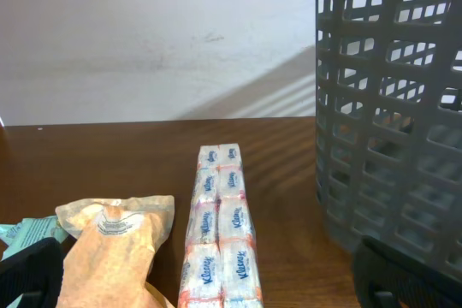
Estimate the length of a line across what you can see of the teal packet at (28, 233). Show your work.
Physical size: about 6.8 cm
Edges: (2, 241), (59, 225)
Apparent size = sqrt((59 - 2)^2 + (241 - 225)^2) = 59 px
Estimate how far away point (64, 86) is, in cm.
61.5
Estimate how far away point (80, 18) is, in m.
0.547
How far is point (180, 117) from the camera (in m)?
0.638
